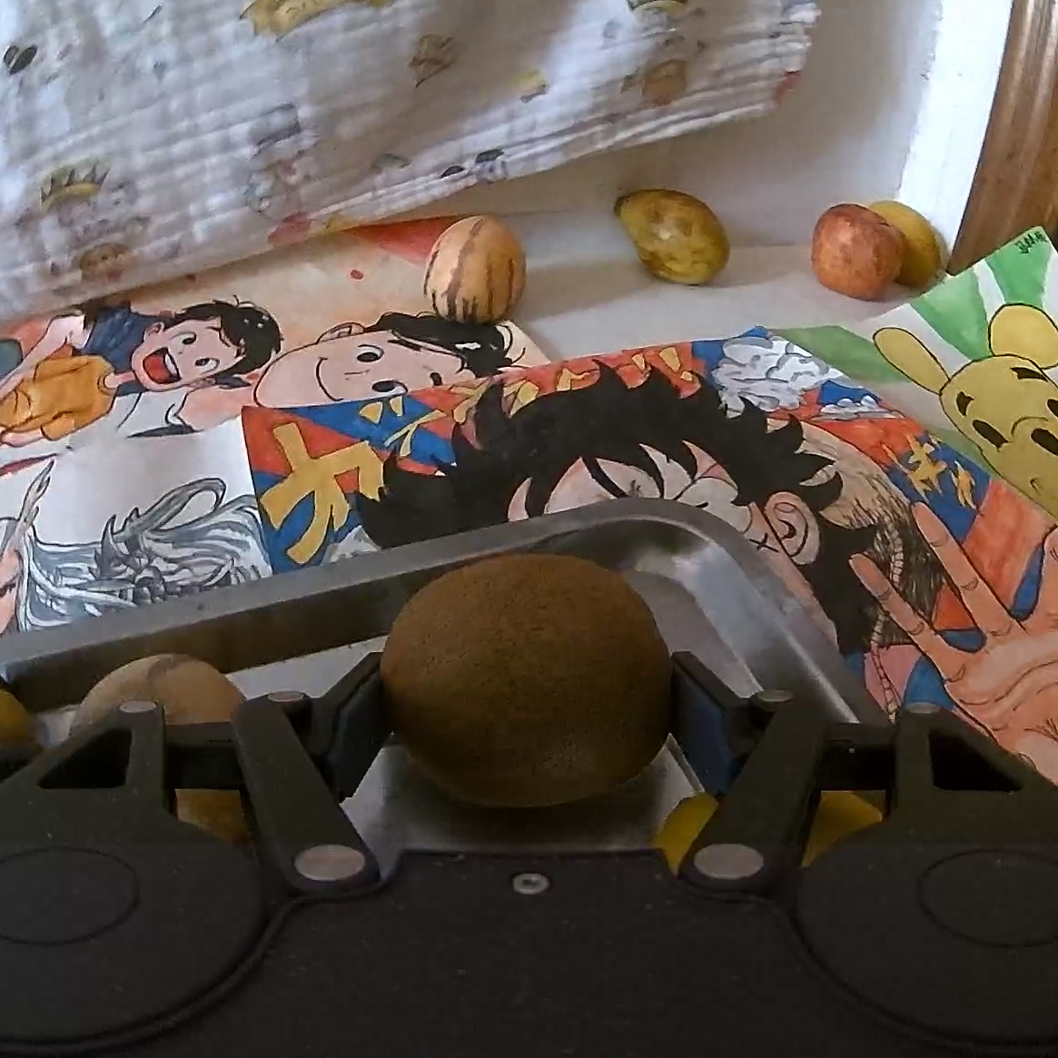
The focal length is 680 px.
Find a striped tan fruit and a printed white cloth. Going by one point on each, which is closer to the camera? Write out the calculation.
Striped tan fruit: pixel (476, 269), depth ≈ 30.8 cm
Printed white cloth: pixel (252, 60), depth ≈ 24.1 cm
Compare the depths: 24.1 < 30.8
Answer: printed white cloth
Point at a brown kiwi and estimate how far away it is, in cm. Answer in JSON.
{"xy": [524, 677], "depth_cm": 11.6}
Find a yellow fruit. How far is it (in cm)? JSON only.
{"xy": [912, 237], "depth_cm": 40.0}
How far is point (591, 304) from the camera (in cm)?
35.8
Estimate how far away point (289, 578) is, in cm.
19.1
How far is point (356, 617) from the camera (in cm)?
19.0
